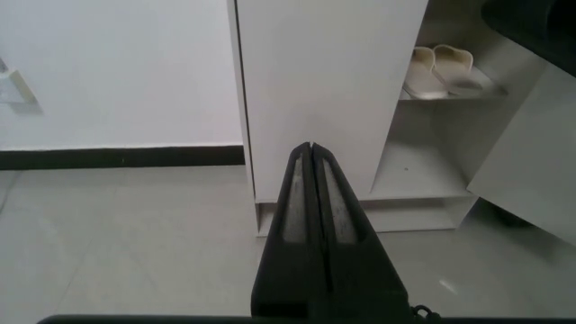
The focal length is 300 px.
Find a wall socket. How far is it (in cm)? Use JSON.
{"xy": [16, 94], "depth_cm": 63.5}
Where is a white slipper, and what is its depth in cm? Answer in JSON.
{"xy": [454, 59], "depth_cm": 54.7}
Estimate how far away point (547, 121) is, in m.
0.445
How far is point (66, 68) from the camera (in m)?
0.624
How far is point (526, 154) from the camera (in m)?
0.486
